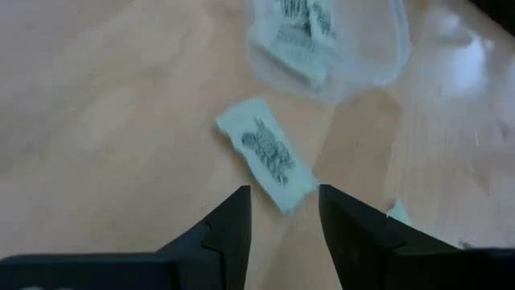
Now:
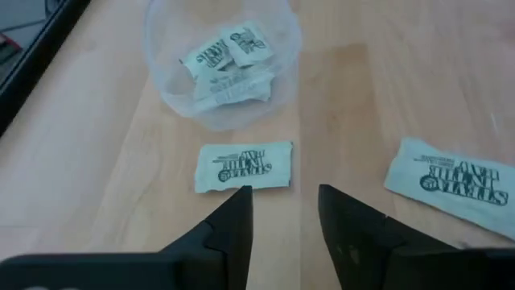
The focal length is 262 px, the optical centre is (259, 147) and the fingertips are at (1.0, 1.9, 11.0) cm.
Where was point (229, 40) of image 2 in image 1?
[312, 6]
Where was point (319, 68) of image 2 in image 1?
[362, 99]
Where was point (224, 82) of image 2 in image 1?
[289, 38]
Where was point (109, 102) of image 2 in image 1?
out of view
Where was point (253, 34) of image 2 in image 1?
[330, 19]
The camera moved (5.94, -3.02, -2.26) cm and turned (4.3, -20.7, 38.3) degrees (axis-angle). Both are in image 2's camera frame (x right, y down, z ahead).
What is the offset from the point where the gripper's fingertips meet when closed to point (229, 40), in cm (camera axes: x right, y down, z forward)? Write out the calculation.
Match in image 1: (312, 6)
Lens distortion: small
Without the rotation = (312, 6) rotated by (-4.3, 20.7, -38.3) degrees = (307, -13)
Disparity in x = 307 - 229 = 78 px
Pixels from centre = 307 - 259 = 48 px
Depth = (focal length × move right - pixels from centre × move ahead) / disparity = (262 × 5.94 - 48 × (-2.26)) / 78 = (1556.28 - (-108.48)) / 78 = 1664.76 / 78 = 21.3 cm
Right of the camera = (x - centre x) × depth / focal length = (229 - 259) × 21.3 / 262 = -2.4 cm
Down from the camera = (y - centre y) × depth / focal length = (40 - 147) × 21.3 / 262 = -8.7 cm
Offset = (right, down, depth) - fingertips = (-2.4, -8.7, 21.3) - (1.0, 1.9, 11.0) = (-3.4, -10.6, 10.3) cm
Between the fingers? no
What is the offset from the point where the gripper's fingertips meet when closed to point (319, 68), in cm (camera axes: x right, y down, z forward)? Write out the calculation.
Match in image 1: (362, 99)
Lens distortion: small
Without the rotation = (362, 99) rotated by (-4.3, 20.7, -38.3) degrees = (422, 13)
Disparity in x = 422 - 319 = 103 px
Pixels from centre = 422 - 259 = 163 px
Depth = (focal length × move right - pixels from centre × move ahead) / disparity = (262 × 5.94 - 163 × (-2.26)) / 103 = (1556.28 - (-368.38)) / 103 = 1924.66 / 103 = 18.7 cm
Right of the camera = (x - centre x) × depth / focal length = (319 - 259) × 18.7 / 262 = 4.3 cm
Down from the camera = (y - centre y) × depth / focal length = (68 - 147) × 18.7 / 262 = -5.6 cm
Offset = (right, down, depth) - fingertips = (4.3, -5.6, 18.7) - (1.0, 1.9, 11.0) = (3.3, -7.5, 7.7) cm
Between the fingers? no
